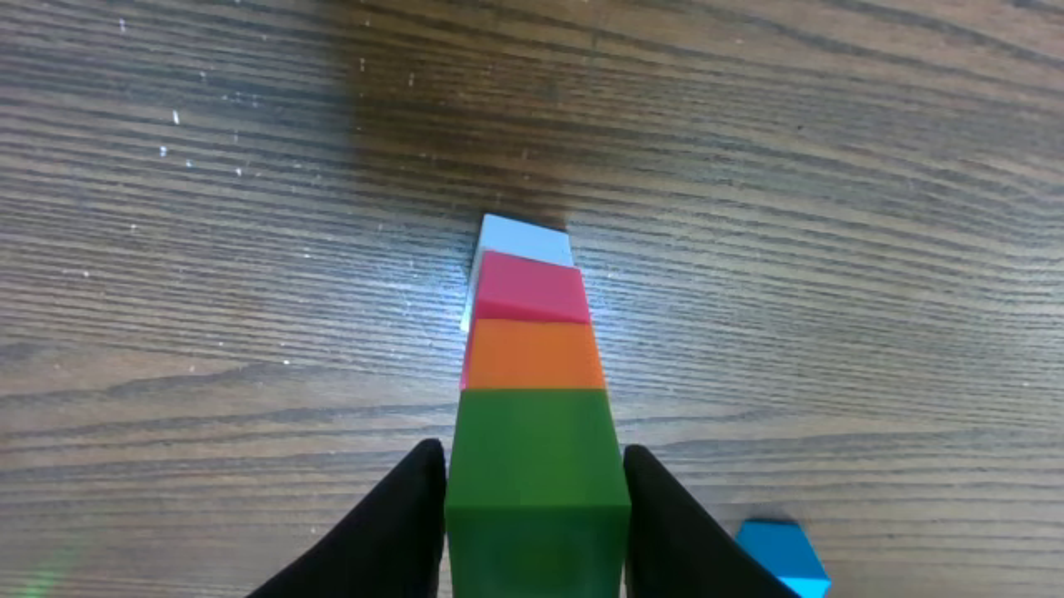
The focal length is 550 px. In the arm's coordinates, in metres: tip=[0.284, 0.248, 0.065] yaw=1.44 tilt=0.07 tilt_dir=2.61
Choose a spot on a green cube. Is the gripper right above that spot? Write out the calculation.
Green cube: pixel (532, 436)
Where the gripper would land: (531, 471)
Offset right in the picture ≈ 0.000 m
Offset up in the picture ≈ 0.013 m
Picture right, in the arm's axes = (cos(yaw), sin(yaw)) = (cos(1.44), sin(1.44)) = (0.130, 0.991)
Picture up, in the arm's axes = (-sin(yaw), cos(yaw)) = (-0.991, 0.130)
Move = offset right × picture right + offset up × picture up = 0.000 × (0.130, 0.991) + 0.013 × (-0.991, 0.130) = (-0.013, 0.002) m
New position = tip + move = (0.284, 0.248) + (-0.013, 0.002) = (0.271, 0.250) m
Length of the move = √((-0.013)² + 0.002²) = 0.013 m
Lined up (within 0.02 m)? 0.013 < 0.02, so yes
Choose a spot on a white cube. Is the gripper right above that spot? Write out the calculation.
White cube: pixel (524, 238)
Where the gripper would land: (531, 471)
Offset right in the picture ≈ -0.001 m
Offset up in the picture ≈ 0.022 m
Picture right, in the arm's axes = (cos(yaw), sin(yaw)) = (cos(1.44), sin(1.44)) = (0.130, 0.991)
Picture up, in the arm's axes = (-sin(yaw), cos(yaw)) = (-0.991, 0.130)
Move = offset right × picture right + offset up × picture up = -0.001 × (0.130, 0.991) + 0.022 × (-0.991, 0.130) = (-0.022, 0.002) m
New position = tip + move = (0.284, 0.248) + (-0.022, 0.002) = (0.262, 0.250) m
Length of the move = √((-0.022)² + 0.002²) = 0.022 m
Lined up (within 0.02 m)? 0.022 ≥ 0.02, so no
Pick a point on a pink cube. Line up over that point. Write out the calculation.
Pink cube: pixel (531, 291)
Where the gripper would land: (531, 471)
Offset right in the picture ≈ 0.000 m
Offset up in the picture ≈ 0.020 m
Picture right, in the arm's axes = (cos(yaw), sin(yaw)) = (cos(1.44), sin(1.44)) = (0.130, 0.991)
Picture up, in the arm's axes = (-sin(yaw), cos(yaw)) = (-0.991, 0.130)
Move = offset right × picture right + offset up × picture up = 0.000 × (0.130, 0.991) + 0.020 × (-0.991, 0.130) = (-0.020, 0.003) m
New position = tip + move = (0.284, 0.248) + (-0.020, 0.003) = (0.264, 0.251) m
Length of the move = √((-0.020)² + 0.003²) = 0.02022 m
Lined up before moving (within 0.02 m)? 0.02022 ≥ 0.02, so no
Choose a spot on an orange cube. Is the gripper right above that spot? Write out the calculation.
Orange cube: pixel (532, 352)
Where the gripper would land: (531, 471)
Offset right in the picture ≈ 0.001 m
Offset up in the picture ≈ 0.016 m
Picture right, in the arm's axes = (cos(yaw), sin(yaw)) = (cos(1.44), sin(1.44)) = (0.130, 0.991)
Picture up, in the arm's axes = (-sin(yaw), cos(yaw)) = (-0.991, 0.130)
Move = offset right × picture right + offset up × picture up = 0.001 × (0.130, 0.991) + 0.016 × (-0.991, 0.130) = (-0.016, 0.003) m
New position = tip + move = (0.284, 0.248) + (-0.016, 0.003) = (0.268, 0.251) m
Length of the move = √((-0.016)² + 0.003²) = 0.016 m
Lined up (within 0.02 m)? 0.016 < 0.02, so yes
